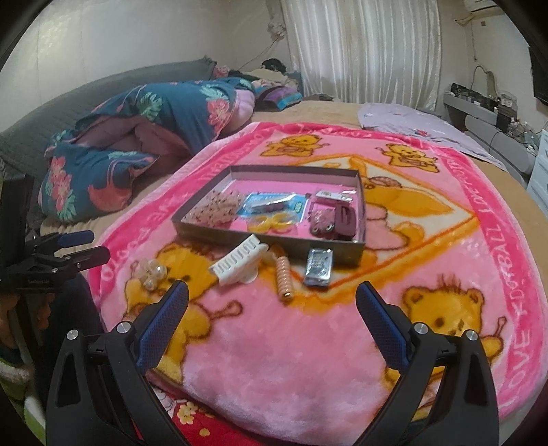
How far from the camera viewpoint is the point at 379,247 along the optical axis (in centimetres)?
28.3

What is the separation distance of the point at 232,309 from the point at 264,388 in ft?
0.33

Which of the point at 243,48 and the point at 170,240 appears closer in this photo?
the point at 170,240

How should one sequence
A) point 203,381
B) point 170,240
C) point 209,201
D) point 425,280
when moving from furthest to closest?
point 209,201 > point 170,240 > point 425,280 > point 203,381

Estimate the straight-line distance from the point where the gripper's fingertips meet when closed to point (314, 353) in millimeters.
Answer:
116

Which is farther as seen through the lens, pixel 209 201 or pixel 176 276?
pixel 209 201

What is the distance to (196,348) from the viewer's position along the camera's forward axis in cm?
20.5

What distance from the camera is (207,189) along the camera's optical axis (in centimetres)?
42.4

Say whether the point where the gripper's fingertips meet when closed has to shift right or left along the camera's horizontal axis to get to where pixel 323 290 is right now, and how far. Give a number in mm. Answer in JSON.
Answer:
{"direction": "right", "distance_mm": 60}

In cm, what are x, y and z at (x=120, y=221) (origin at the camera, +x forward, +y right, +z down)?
(41.0, -36.4, -1.1)

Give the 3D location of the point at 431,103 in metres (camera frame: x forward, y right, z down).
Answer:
(1.810, 2.112, -1.611)

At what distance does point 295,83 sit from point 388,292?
2.68 metres

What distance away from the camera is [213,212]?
0.35m

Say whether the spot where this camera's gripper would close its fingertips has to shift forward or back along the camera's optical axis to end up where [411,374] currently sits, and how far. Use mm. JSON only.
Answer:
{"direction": "back", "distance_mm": 85}

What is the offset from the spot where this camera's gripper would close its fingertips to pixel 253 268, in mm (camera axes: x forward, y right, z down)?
(133, -24, 17)

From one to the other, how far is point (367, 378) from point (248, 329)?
0.455ft

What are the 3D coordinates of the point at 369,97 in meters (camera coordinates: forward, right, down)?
(2.126, 1.256, -1.636)

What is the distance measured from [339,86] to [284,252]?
9.113 feet

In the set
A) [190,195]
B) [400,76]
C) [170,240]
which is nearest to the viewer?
[170,240]

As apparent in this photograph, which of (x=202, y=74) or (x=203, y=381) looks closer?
(x=203, y=381)

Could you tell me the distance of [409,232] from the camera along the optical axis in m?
0.29

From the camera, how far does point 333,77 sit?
2.14 metres

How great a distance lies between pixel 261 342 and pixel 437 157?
742 mm

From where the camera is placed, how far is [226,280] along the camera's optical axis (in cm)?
23.7

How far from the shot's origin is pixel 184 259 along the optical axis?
301 mm

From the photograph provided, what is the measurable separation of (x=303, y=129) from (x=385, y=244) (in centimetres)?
62.4

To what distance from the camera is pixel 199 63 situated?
156.8cm
